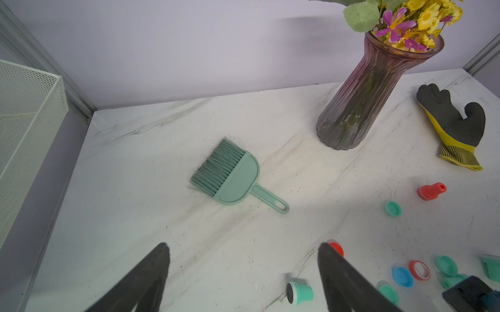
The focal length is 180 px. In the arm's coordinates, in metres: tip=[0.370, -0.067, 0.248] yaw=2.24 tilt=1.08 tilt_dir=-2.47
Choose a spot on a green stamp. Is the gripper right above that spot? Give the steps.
Green stamp: at (299, 293)
Spot straight below the gripper: (245, 273)
Error right in the picture ≈ 0.077 m
Error up in the picture ≈ -0.024 m
Picture right, in the arm's axes = (cos(yaw), sin(yaw)) = (cos(2.24), sin(2.24)) = (-0.620, 0.784)
Picture up, in the arm's axes = (-sin(yaw), cos(yaw)) = (-0.784, -0.620)
Move = error right × picture right + error up × picture up = 0.077 × (-0.620, 0.784) + (-0.024) × (-0.784, -0.620) = (-0.029, 0.075) m
New position = tip + move = (0.370, -0.067) + (-0.029, 0.075) = (0.341, 0.008) m
Length of the move = √((-0.029)² + 0.075²) = 0.080 m
Lined up (within 0.02 m)? 0.080 ≥ 0.02, so no
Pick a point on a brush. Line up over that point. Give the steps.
Brush: at (232, 175)
Spot straight below the gripper: (245, 273)
Error right in the picture ≈ -0.028 m
Error up in the picture ≈ 0.157 m
Picture right, in the arm's axes = (cos(yaw), sin(yaw)) = (cos(2.24), sin(2.24)) = (-0.620, 0.784)
Picture up, in the arm's axes = (-sin(yaw), cos(yaw)) = (-0.784, -0.620)
Move = error right × picture right + error up × picture up = -0.028 × (-0.620, 0.784) + 0.157 × (-0.784, -0.620) = (-0.106, -0.119) m
New position = tip + move = (0.370, -0.067) + (-0.106, -0.119) = (0.264, -0.186) m
Length of the move = √((-0.106)² + (-0.119)²) = 0.159 m
Lined up to begin with (within 0.02 m)? 0.159 ≥ 0.02, so no
